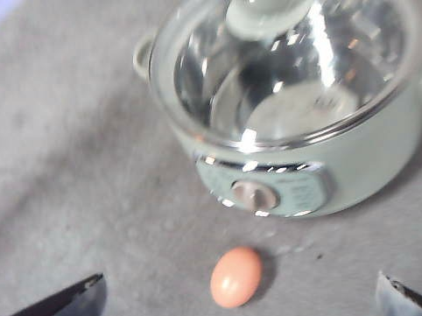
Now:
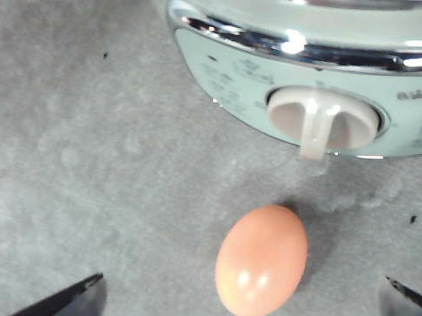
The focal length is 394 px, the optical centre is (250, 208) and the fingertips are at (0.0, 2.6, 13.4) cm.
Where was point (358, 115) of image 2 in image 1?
[264, 190]
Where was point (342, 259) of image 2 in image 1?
[283, 279]
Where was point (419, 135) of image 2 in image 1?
[295, 200]
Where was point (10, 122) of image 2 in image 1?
[100, 215]
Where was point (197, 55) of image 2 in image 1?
[206, 171]
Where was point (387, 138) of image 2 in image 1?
[282, 202]
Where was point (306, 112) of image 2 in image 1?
[246, 189]
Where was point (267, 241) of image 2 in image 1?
[238, 262]
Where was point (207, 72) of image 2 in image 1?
[208, 178]
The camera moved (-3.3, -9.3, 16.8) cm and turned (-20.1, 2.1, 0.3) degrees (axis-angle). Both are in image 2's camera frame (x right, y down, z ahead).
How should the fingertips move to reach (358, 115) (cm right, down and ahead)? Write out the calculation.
Match in image 1: (264, 190)
Lens distortion: small
Without the rotation = (264, 190) rotated by (20.1, -2.1, -0.3) degrees = (249, 43)
Parallax in x = 249 - 358 = -109 px
Pixels from centre = 249 - 250 = -1 px
Depth = (focal length * move right - pixels from centre * move ahead) / parallax = (394 * (-3.3) - (-1) * 16.8) / (-109) = (-1300.2 - (-16.8)) / (-109) = -1283.4 / (-109) = 11.8 cm
Right of the camera = (x - centre x) * depth / focal length = (358 - 250) * 11.8 / 394 = 3.2 cm
Down from the camera = (y - centre y) * depth / focal length = (115 - 208) * 11.8 / 394 = -2.8 cm
Offset = (right, down, depth) - fingertips = (3.2, -2.8, 11.8) - (0.0, 2.6, 13.4) = (3.2, -5.4, -1.6) cm
Between the fingers? no
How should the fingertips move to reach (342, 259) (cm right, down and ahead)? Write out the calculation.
Match in image 1: (283, 279)
Lens distortion: small
Without the rotation = (283, 279) rotated by (20.1, -2.1, -0.3) degrees = (268, 139)
Parallax in y = 139 - 259 = -120 px
Pixels from centre = 139 - 208 = -69 px
Depth = (focal length * move down - pixels from centre * move ahead) / parallax = (394 * (-9.3) - (-69) * 16.8) / (-120) = (-3664.2 - (-1159.2)) / (-120) = -2505 / (-120) = 20.9 cm
Right of the camera = (x - centre x) * depth / focal length = (342 - 250) * 20.9 / 394 = 4.9 cm
Down from the camera = (y - centre y) * depth / focal length = (259 - 208) * 20.9 / 394 = 2.7 cm
Offset = (right, down, depth) - fingertips = (4.9, 2.7, 20.9) - (0.0, 2.6, 13.4) = (4.9, 0.1, 7.5) cm
Between the fingers? no
